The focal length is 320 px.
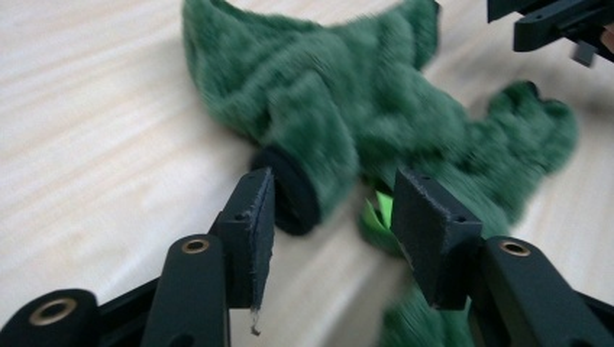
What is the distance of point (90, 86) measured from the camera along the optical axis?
19.7 centimetres

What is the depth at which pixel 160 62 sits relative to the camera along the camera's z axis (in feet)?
0.717

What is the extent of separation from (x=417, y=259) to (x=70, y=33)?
0.266 metres

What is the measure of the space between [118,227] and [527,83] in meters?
0.282

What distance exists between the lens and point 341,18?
29.2cm

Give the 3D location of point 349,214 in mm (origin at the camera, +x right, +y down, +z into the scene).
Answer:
(24, 24, 182)

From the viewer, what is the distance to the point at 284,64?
0.163 m

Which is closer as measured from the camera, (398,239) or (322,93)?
(398,239)

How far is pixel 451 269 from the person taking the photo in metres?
0.076

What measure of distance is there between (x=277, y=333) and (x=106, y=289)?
0.078m

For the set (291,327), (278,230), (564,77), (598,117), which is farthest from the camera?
(564,77)

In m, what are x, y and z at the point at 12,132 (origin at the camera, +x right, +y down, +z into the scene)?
(-0.161, -0.023, 0.170)

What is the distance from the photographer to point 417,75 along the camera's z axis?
17.6cm

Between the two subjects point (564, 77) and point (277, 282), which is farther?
point (564, 77)

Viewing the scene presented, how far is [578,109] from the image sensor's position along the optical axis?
28.3 cm

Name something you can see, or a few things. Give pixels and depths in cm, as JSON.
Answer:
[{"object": "bright green tag", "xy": [375, 214], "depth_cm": 16.7}]

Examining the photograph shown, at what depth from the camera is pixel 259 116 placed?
0.166m

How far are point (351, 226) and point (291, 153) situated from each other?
0.060 metres
